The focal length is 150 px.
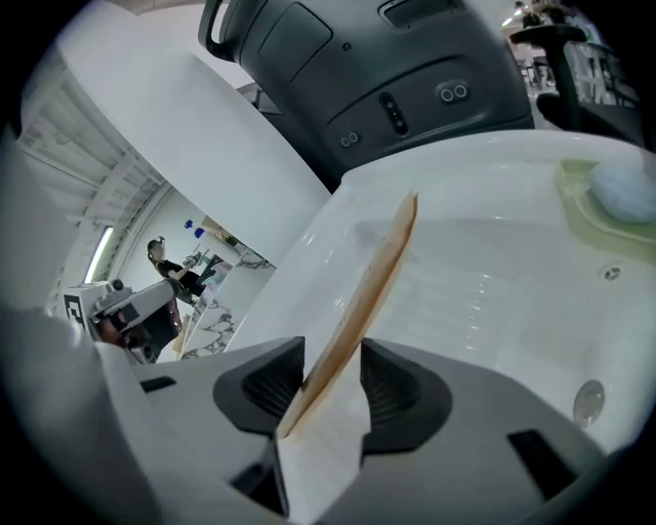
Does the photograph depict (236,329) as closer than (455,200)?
No

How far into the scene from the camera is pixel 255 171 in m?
0.29

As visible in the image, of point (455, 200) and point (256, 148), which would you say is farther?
point (256, 148)

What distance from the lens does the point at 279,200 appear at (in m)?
0.34

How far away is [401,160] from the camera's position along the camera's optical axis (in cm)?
18.0

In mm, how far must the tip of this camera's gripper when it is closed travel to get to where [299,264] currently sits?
120

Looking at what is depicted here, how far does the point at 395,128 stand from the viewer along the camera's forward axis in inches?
9.41

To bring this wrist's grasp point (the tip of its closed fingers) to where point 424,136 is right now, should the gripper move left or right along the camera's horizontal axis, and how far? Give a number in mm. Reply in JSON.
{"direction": "right", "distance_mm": 190}

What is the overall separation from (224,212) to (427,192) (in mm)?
408

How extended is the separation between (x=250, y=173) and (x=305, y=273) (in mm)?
271

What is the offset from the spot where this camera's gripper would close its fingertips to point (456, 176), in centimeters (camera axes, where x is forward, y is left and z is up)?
(0.8, -12.9, 13.6)

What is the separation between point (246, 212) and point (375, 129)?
1.093 ft

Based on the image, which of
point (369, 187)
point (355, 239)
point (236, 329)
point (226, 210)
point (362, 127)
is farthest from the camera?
point (236, 329)

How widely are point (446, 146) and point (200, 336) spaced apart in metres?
0.71

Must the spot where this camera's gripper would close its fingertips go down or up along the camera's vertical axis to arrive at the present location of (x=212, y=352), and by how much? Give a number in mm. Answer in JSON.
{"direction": "down", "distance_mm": 251}

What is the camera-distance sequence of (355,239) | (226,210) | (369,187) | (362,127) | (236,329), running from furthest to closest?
(236,329)
(226,210)
(362,127)
(369,187)
(355,239)

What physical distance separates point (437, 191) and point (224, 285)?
535mm

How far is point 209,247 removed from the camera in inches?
17.99

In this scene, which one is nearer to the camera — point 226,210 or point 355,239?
point 355,239

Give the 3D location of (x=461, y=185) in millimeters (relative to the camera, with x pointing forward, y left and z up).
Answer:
(107, -118, 70)

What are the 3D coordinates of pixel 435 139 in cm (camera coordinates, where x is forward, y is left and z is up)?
(21.8, -20.1, 23.7)

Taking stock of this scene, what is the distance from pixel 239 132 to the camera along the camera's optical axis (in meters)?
0.25

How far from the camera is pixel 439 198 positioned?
12.1 centimetres

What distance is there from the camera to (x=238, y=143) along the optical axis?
255mm

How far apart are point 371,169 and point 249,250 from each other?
0.41m

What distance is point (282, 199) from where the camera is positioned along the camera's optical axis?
346 mm

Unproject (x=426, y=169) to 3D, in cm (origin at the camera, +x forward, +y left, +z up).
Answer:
(14.5, -11.0, 10.7)
